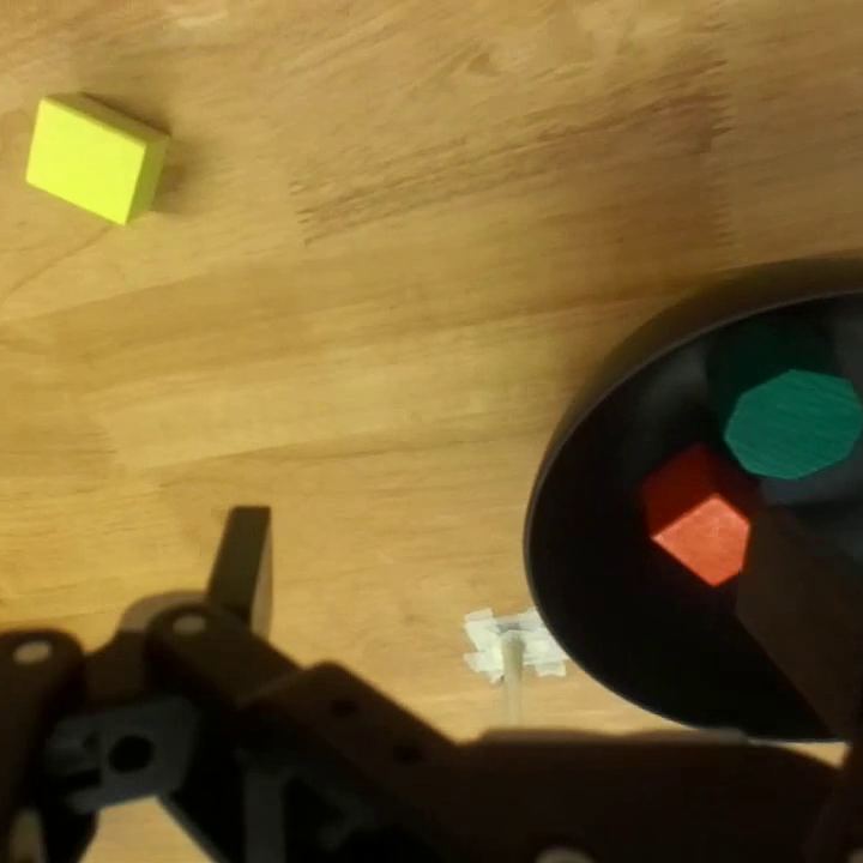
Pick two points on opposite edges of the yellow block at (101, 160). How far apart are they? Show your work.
Actual span ~ 4.2 cm
Edge pixels: (32, 129), (159, 186)
Span in the image = sqrt((159 - 32)**2 + (186 - 129)**2) = 139 px
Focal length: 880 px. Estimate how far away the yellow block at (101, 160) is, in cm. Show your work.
Depth = focal length * actual span / span in the image = 880 * 4.2 / 139 = 26.6 cm
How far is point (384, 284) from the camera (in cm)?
30.7
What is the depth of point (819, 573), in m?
0.135
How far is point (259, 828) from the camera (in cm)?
9.8
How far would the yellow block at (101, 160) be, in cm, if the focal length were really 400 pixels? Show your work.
Depth = focal length * actual span / span in the image = 400 * 4.2 / 139 = 12.1 cm
